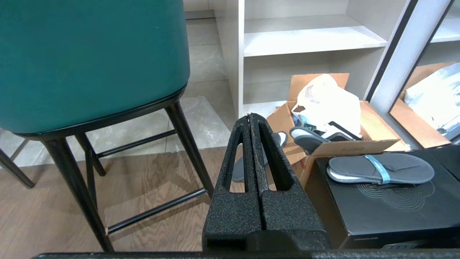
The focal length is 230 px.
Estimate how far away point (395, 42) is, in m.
0.87
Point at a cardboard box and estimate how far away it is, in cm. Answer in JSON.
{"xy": [427, 136], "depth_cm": 84.3}
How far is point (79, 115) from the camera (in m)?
0.42
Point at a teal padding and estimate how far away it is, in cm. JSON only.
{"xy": [377, 164], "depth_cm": 67.8}
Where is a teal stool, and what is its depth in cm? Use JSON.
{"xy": [95, 66], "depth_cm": 36.8}
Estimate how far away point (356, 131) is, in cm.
86.8
